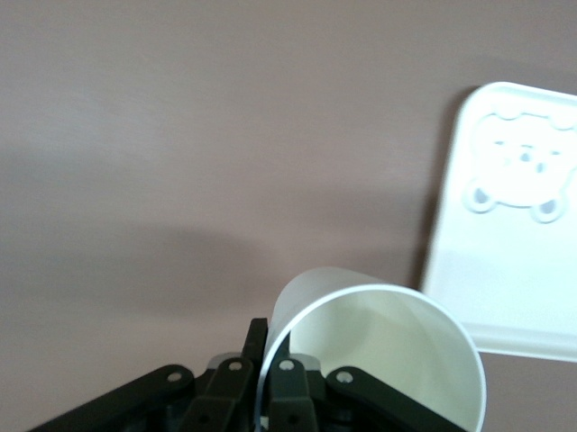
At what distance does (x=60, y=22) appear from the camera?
250 millimetres

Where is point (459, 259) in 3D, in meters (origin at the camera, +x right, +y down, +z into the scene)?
(0.143, 0.034, 0.296)

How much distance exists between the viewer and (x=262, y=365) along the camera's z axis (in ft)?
0.39

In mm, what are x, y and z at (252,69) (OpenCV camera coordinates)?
(-29, -115, 265)

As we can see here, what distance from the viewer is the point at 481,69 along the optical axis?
0.919 feet

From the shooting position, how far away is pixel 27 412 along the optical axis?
0.29 m

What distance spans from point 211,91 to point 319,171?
10.3 cm

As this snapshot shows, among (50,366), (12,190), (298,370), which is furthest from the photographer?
(50,366)

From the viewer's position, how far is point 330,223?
286 mm

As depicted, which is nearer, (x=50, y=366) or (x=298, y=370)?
(x=298, y=370)

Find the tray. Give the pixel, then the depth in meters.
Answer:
(505, 279), 0.303 meters

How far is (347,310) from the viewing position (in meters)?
0.20

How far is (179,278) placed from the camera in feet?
0.93

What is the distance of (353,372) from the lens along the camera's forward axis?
11.3 centimetres

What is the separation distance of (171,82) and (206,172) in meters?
0.07

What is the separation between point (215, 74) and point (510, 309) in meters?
0.32

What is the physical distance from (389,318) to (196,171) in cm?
17.7

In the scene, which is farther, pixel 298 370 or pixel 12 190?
pixel 12 190
